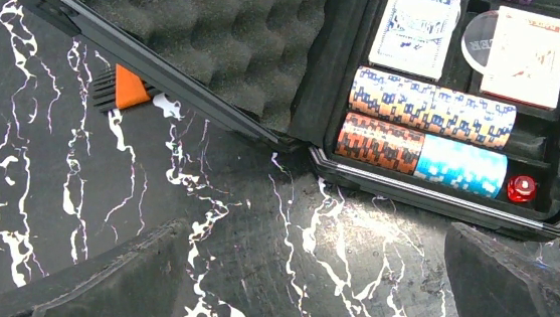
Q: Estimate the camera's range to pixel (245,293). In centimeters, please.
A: around 36.8cm
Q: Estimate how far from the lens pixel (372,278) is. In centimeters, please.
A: around 35.7cm
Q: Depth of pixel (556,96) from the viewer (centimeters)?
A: around 35.4cm
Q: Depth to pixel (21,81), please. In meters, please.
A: around 0.468m
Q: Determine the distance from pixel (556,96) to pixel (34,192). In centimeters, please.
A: around 47.9cm
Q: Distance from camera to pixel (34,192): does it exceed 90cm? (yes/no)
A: no
